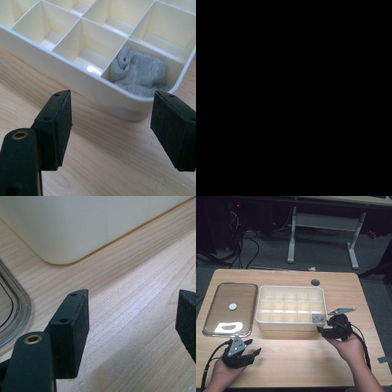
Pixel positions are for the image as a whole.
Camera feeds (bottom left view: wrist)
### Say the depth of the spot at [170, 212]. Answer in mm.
228

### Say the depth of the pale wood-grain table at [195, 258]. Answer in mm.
177

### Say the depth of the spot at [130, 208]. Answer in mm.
179

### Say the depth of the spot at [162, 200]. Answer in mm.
203

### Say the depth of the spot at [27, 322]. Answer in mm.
146

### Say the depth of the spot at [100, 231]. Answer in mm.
172

